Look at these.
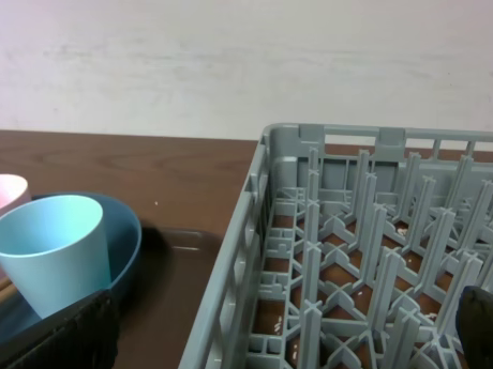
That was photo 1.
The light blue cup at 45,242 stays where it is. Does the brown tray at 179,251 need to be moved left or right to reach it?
left
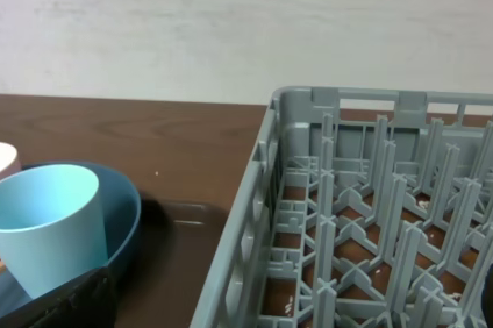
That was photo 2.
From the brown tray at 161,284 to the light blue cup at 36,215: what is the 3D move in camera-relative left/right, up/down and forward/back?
left 3.5 inches / up 2.3 inches / back 0.7 inches
